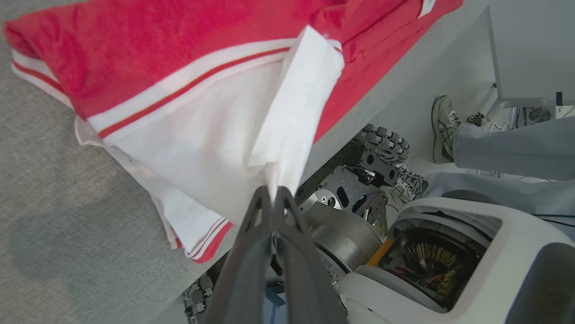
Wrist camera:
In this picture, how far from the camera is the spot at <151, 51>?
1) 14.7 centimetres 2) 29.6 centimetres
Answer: 1
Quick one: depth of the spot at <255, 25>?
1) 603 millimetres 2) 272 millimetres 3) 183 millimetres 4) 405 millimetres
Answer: 3
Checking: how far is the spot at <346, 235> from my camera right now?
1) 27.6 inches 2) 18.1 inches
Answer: 2
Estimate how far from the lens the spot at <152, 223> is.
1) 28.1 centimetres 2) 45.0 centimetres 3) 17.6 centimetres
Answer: 3
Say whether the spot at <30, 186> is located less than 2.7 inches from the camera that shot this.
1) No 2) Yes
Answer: 1
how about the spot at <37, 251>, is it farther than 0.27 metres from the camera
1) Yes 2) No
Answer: 2
